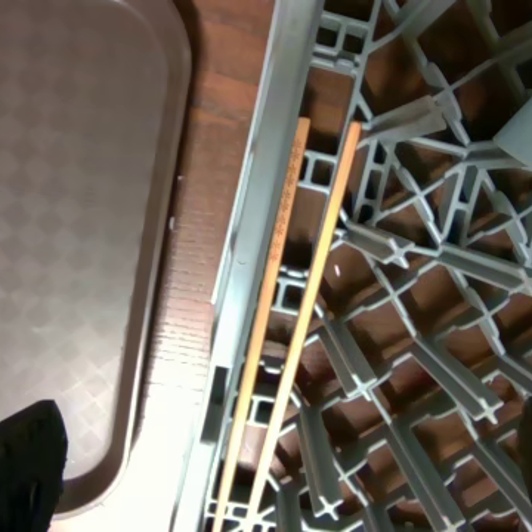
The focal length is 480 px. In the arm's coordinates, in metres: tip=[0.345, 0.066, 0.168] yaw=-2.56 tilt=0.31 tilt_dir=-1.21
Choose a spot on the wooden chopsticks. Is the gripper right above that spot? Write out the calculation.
Wooden chopsticks: pixel (316, 281)
Spot straight below the gripper: (260, 293)
Offset right in the image ≈ 0.030 m
Offset up in the image ≈ 0.007 m
Image right, in the arm's axes = (cos(yaw), sin(yaw)) = (cos(-2.56), sin(-2.56)) = (-0.836, -0.549)
Image up, in the arm's axes = (-sin(yaw), cos(yaw)) = (0.549, -0.836)
Move = offset right × image right + offset up × image up = 0.030 × (-0.836, -0.549) + 0.007 × (0.549, -0.836) = (-0.021, -0.022) m
Goal = tip + move = (0.345, 0.066) + (-0.021, -0.022) = (0.324, 0.044) m
Distance to move = √((-0.021)² + (-0.022)²) = 0.030 m
Lined up (within 0.02 m)? 0.030 ≥ 0.02, so no
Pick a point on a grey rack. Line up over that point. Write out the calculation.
Grey rack: pixel (448, 296)
Spot straight below the gripper: (260, 293)
Offset right in the image ≈ 0.109 m
Offset up in the image ≈ -0.005 m
Image right, in the arm's axes = (cos(yaw), sin(yaw)) = (cos(-2.56), sin(-2.56)) = (-0.836, -0.549)
Image up, in the arm's axes = (-sin(yaw), cos(yaw)) = (0.549, -0.836)
Move = offset right × image right + offset up × image up = 0.109 × (-0.836, -0.549) + (-0.005) × (0.549, -0.836) = (-0.094, -0.056) m
Goal = tip + move = (0.345, 0.066) + (-0.094, -0.056) = (0.251, 0.010) m
Distance to move = √((-0.094)² + (-0.056)²) = 0.109 m
Lined up to begin with (within 0.02 m)? 0.109 ≥ 0.02, so no
